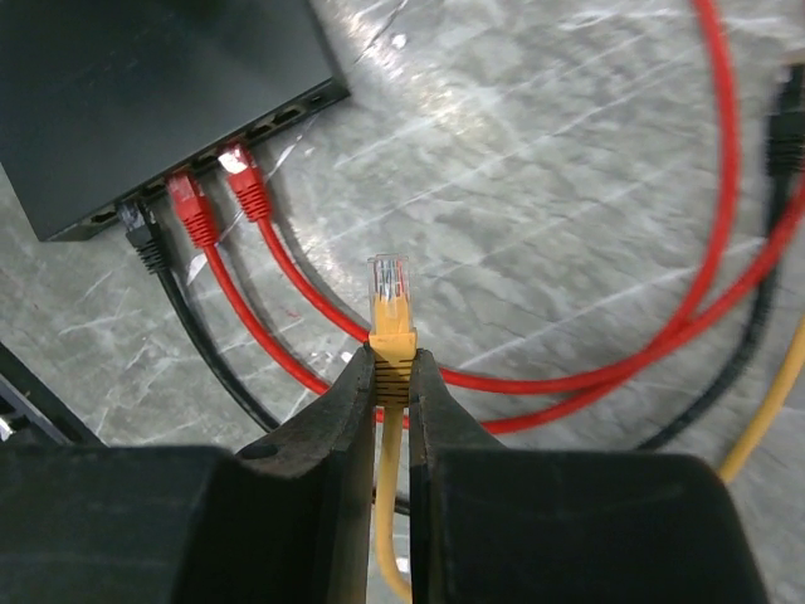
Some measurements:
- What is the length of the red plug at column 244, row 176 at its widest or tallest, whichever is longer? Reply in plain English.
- Lengthwise, the red plug at column 244, row 176 comes in at around 34 mm.
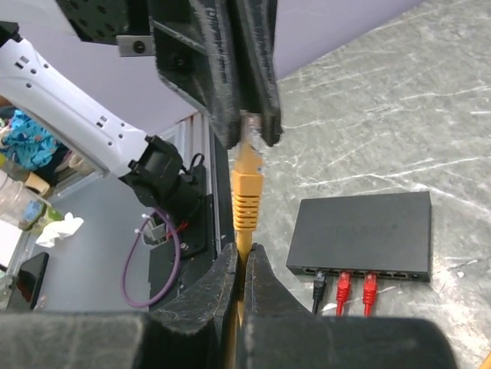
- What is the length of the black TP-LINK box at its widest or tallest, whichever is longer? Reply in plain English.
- Lengthwise, the black TP-LINK box comes in at around 160 mm.
